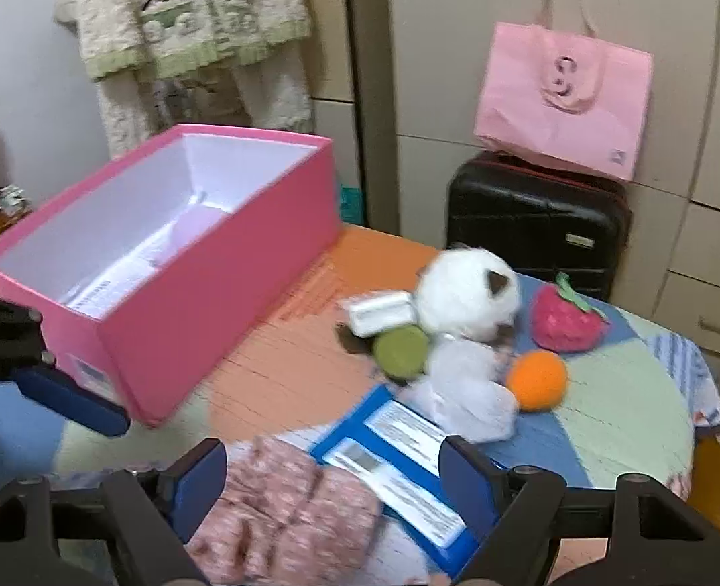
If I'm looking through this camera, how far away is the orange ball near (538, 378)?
From where the picture was taken, the orange ball near (538, 378) is about 12.5 in away.

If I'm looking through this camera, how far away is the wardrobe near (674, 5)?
From where the picture was taken, the wardrobe near (674, 5) is about 27.5 in away.

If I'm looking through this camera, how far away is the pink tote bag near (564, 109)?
From where the picture was taken, the pink tote bag near (564, 109) is about 32.8 in away.

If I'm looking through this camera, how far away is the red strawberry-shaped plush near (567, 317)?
From where the picture was taken, the red strawberry-shaped plush near (567, 317) is about 14.3 in away.

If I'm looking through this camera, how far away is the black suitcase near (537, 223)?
From where the picture was taken, the black suitcase near (537, 223) is about 34.9 in away.

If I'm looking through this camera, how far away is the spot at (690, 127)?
From where the picture was taken, the spot at (690, 127) is about 32.3 in away.

